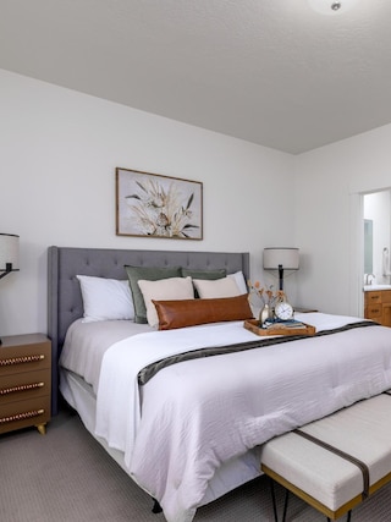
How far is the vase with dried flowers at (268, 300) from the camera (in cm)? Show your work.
Edge pixels: (260, 282), (260, 324)
Actual span ≈ 29.5 cm
Span in the image = 324 - 282 = 42 px
Focal length ≈ 360 px
Distance = focal length * actual span / span in the image = 360 * 29.5 / 42 = 252.9 cm
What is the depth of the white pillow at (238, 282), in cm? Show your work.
Edge pixels: (233, 272), (244, 294)
Actual span ≈ 24.2 cm
Span in the image = sqrt((244 - 233)^2 + (294 - 272)^2) = 25 px
Distance = focal length * actual span / span in the image = 360 * 24.2 / 25 = 348.5 cm
